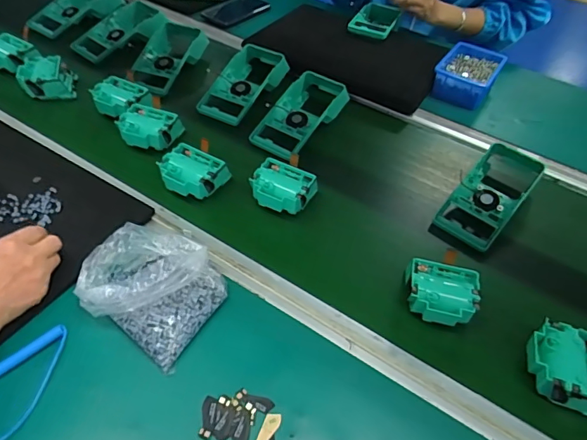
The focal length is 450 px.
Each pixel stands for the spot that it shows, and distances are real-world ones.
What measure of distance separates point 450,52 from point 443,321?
561 mm

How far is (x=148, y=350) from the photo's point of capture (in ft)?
1.449

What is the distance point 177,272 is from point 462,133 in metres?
0.538

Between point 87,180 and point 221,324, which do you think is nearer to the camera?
point 221,324

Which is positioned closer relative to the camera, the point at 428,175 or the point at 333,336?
the point at 333,336

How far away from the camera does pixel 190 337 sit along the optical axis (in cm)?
45.5

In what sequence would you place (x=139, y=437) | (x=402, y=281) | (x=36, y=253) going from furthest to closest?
1. (x=402, y=281)
2. (x=36, y=253)
3. (x=139, y=437)

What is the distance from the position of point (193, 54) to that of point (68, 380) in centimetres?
61.8

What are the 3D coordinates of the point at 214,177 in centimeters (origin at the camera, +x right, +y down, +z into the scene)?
(-10.4, -5.5, 59.4)

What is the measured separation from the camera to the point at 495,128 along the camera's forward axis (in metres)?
0.783

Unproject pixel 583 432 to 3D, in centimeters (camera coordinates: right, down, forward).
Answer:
(28.7, 21.0, 44.7)

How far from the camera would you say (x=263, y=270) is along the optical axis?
21.24 inches

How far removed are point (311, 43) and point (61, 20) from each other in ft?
1.695

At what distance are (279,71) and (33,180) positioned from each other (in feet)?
1.385

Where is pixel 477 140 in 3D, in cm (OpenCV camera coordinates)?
(30.1, -13.0, 74.0)

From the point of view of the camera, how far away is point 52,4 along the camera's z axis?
94.3 cm

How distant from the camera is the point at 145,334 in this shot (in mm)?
445

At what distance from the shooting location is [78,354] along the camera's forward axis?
447 millimetres

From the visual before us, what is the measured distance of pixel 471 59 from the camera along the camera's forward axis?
2.852 feet

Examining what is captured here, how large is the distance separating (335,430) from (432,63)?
0.671 m

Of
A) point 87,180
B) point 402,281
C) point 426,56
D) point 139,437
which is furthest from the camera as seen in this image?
point 426,56

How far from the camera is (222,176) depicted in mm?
613

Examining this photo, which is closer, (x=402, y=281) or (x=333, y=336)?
(x=333, y=336)
